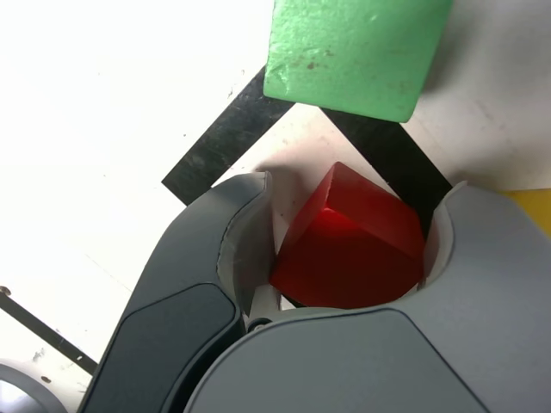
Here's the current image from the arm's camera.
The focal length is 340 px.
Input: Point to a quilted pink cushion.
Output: This photo doesn't show any quilted pink cushion.
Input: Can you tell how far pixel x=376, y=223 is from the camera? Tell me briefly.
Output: Pixel x=376, y=223 lies at roughly 4.4 in from the camera.
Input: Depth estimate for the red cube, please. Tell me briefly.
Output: In this image, the depth of the red cube is roughly 4.3 in.
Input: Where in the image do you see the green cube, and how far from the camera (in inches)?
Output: x=353, y=52, 3.2 in
